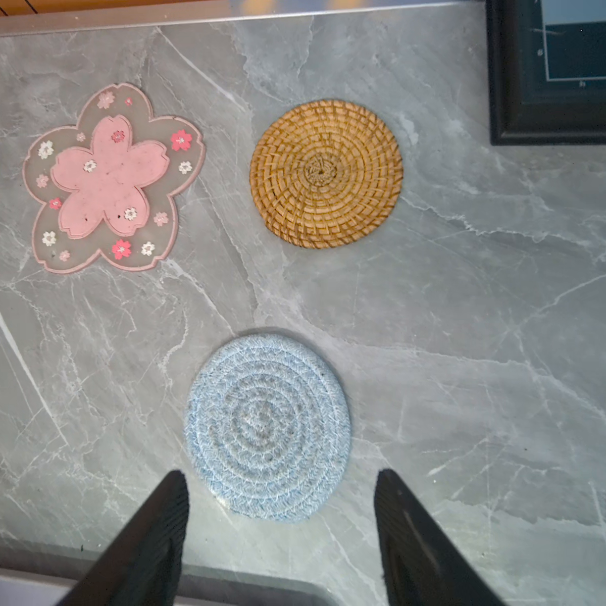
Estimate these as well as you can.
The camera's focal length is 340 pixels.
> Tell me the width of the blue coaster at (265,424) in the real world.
For the blue coaster at (265,424), the width is 10.7 centimeters.
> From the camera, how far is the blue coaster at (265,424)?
In this image, the depth of the blue coaster at (265,424) is roughly 21.4 centimeters.
